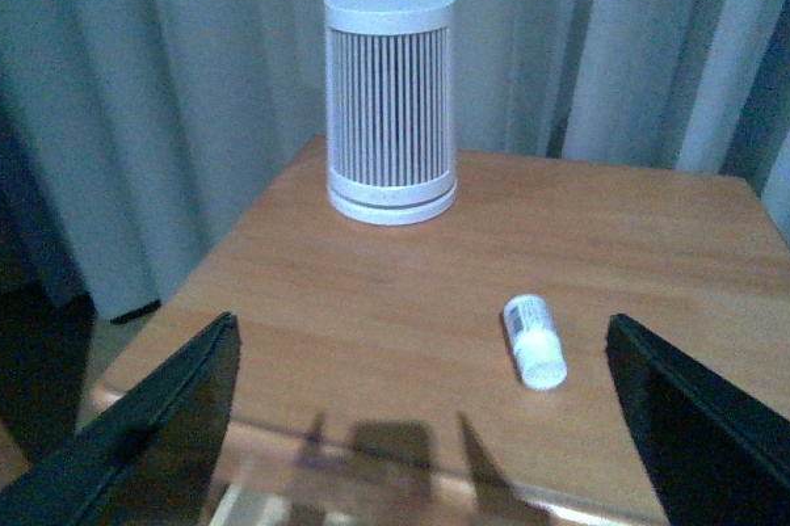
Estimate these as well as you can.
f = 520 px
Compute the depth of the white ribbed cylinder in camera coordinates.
About 0.42 m.
